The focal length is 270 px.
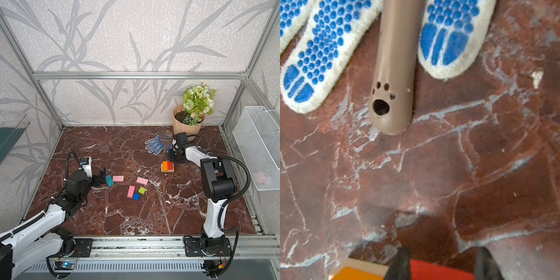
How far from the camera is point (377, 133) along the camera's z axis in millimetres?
135

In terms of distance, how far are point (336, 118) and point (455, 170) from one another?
0.215 feet

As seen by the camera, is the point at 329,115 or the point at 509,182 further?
the point at 329,115

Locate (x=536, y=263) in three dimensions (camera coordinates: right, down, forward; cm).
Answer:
(4.9, 4.7, 11.5)

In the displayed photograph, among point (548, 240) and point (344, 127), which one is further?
point (344, 127)

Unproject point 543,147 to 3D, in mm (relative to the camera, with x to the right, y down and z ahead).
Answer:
(50, 3, 107)

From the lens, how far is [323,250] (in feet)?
0.51

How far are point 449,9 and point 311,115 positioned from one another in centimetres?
8.9

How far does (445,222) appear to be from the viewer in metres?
0.13

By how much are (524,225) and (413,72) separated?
0.08 meters

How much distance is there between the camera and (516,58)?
0.11 m

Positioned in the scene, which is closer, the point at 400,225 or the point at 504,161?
the point at 504,161

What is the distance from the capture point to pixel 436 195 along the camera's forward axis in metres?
0.13

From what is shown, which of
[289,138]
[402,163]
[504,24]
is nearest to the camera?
[504,24]

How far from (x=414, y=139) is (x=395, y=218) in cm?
3.7

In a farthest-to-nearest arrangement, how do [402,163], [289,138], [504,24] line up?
[289,138]
[402,163]
[504,24]

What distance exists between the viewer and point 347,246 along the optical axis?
150 mm

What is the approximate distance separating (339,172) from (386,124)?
40 millimetres

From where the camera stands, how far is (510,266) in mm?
119

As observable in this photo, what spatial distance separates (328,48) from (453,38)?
6.5 cm

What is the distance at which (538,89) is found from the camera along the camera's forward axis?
0.344 feet

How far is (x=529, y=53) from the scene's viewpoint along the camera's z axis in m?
0.10

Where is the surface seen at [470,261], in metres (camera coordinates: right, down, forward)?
(0.023, 0.049, 0.126)
